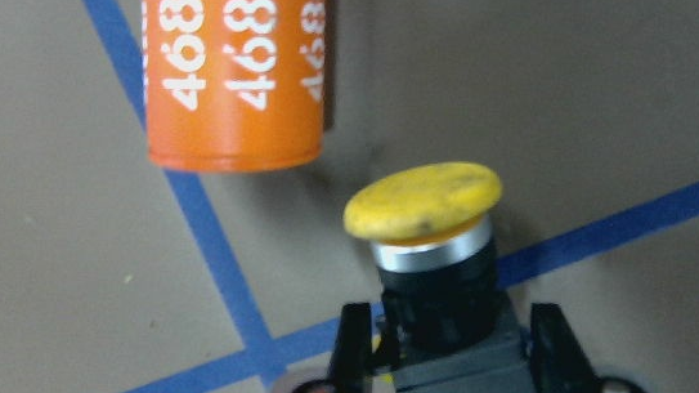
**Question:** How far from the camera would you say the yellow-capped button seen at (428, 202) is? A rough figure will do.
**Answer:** roughly 15 cm

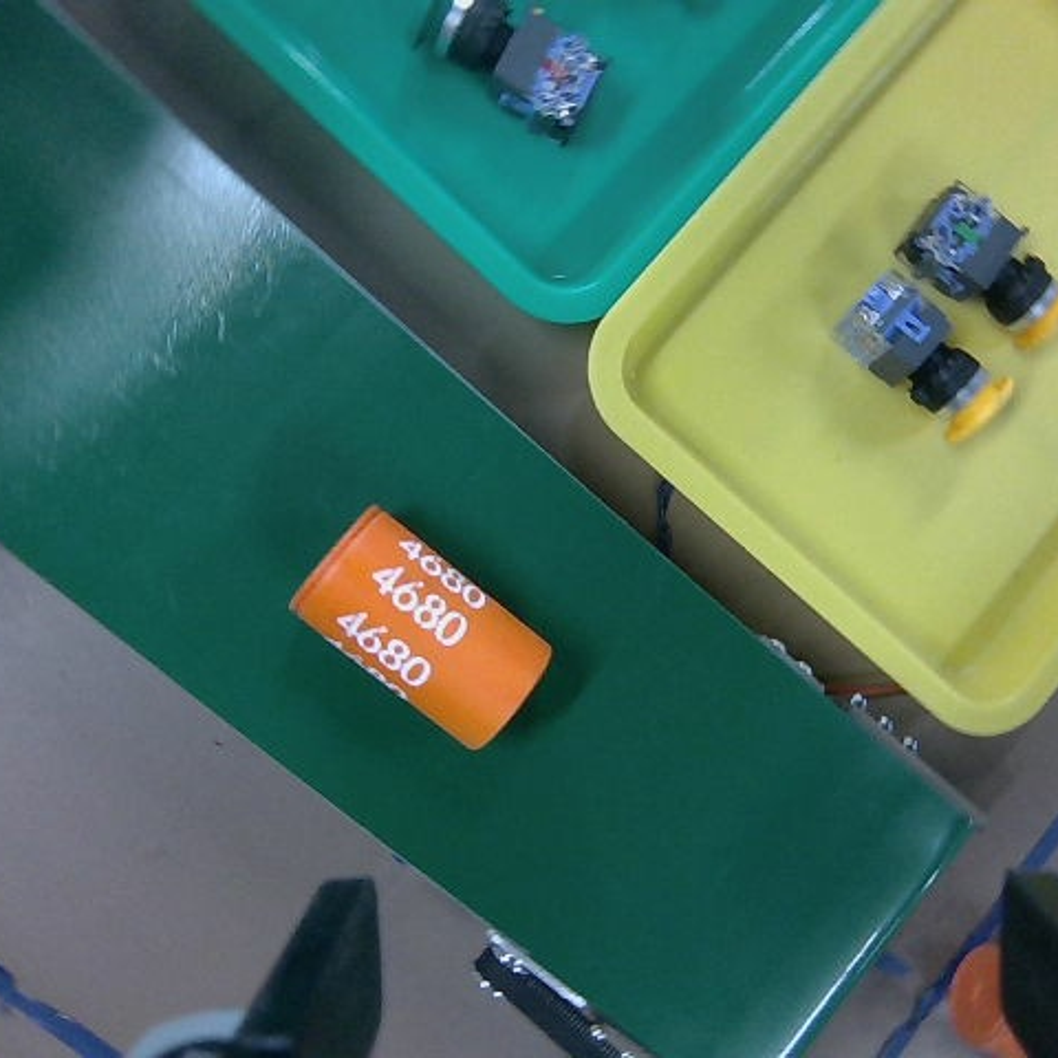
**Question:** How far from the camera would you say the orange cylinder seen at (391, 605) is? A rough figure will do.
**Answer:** roughly 34 cm

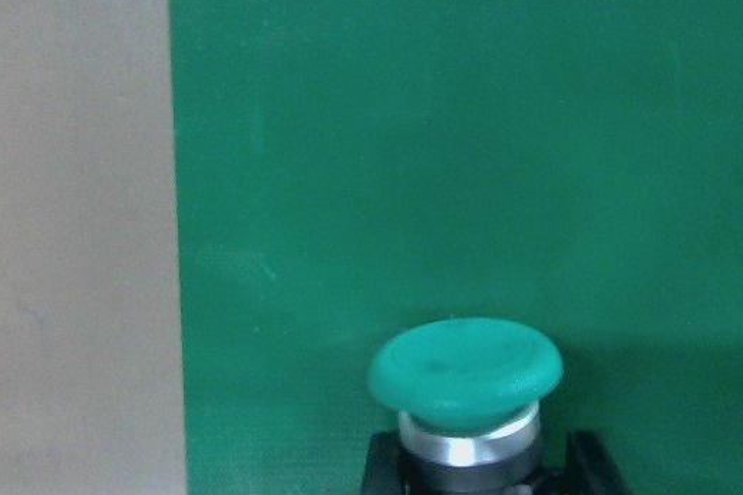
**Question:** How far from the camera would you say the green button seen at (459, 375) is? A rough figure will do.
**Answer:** roughly 13 cm

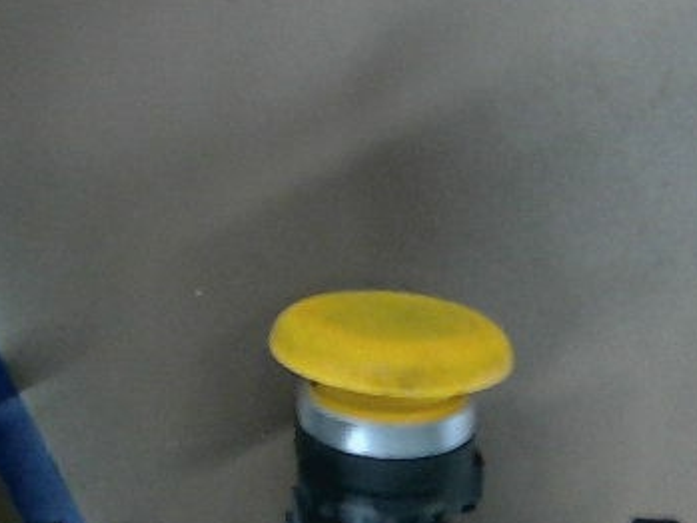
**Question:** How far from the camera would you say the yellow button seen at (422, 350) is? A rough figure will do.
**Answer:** roughly 14 cm

